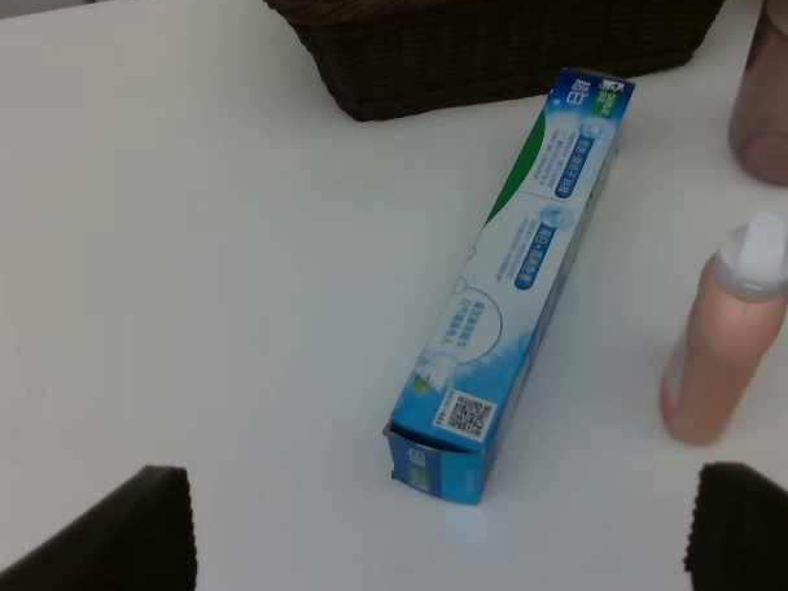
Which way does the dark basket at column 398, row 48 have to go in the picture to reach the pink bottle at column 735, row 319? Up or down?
Down

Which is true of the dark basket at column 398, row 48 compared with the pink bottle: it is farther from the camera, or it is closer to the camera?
Farther

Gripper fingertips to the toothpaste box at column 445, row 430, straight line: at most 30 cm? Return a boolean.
True

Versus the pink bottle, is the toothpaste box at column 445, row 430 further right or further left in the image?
Left

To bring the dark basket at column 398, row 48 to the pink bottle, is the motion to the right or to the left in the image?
Right

